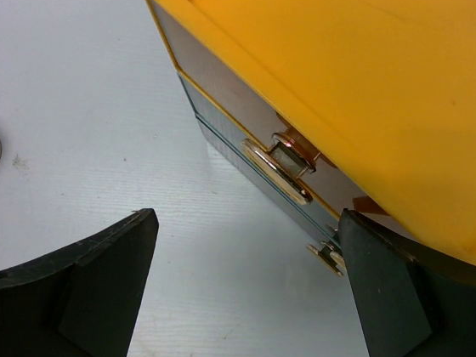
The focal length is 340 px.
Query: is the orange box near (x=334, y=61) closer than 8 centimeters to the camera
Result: no
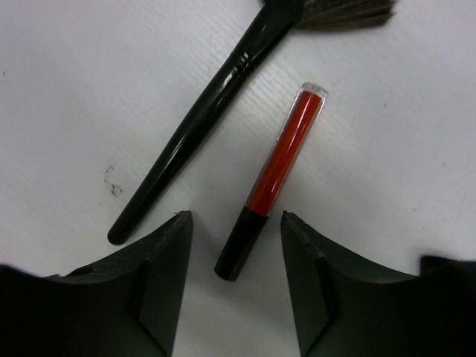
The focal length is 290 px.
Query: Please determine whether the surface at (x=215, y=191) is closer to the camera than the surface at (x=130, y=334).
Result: no
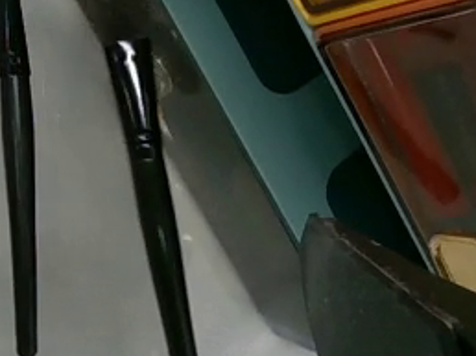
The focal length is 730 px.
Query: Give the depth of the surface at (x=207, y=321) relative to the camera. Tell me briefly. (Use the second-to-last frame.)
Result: It's about 16.2 centimeters away.
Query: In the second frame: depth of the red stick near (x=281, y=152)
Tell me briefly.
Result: Roughly 14.0 centimeters from the viewpoint.
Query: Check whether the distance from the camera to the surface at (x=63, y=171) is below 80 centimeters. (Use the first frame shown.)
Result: yes
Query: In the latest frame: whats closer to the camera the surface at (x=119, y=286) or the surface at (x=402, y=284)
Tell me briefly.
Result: The surface at (x=402, y=284) is in front.
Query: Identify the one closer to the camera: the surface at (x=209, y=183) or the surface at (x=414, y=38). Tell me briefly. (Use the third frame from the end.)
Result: The surface at (x=414, y=38) is closest.
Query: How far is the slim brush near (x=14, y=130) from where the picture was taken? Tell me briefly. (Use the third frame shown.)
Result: 33.8 centimeters or so.
